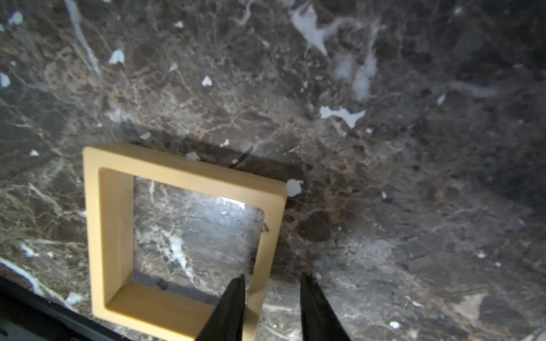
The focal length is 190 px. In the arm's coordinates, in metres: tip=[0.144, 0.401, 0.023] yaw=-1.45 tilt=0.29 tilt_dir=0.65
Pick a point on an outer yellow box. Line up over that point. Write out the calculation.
Outer yellow box: pixel (162, 314)
Where the gripper would land: (271, 284)
Offset right in the image: about -0.061 m
Offset up in the image: about -0.024 m
Image right, in the arm's axes = (cos(yaw), sin(yaw)) = (cos(-1.45), sin(-1.45)) = (0.121, -0.993)
Image up, in the arm's axes = (-sin(yaw), cos(yaw)) = (0.993, 0.121)
Move = offset right * image right + offset up * image up = -0.061 * (0.121, -0.993) + (-0.024) * (0.993, 0.121) = (-0.031, 0.058) m
Goal = tip + move = (0.144, 0.401) + (-0.031, 0.058) = (0.113, 0.459) m
Distance to move = sqrt((-0.031)^2 + 0.058^2) = 0.066 m
Lined up already (within 0.02 m)? 0.066 >= 0.02, so no
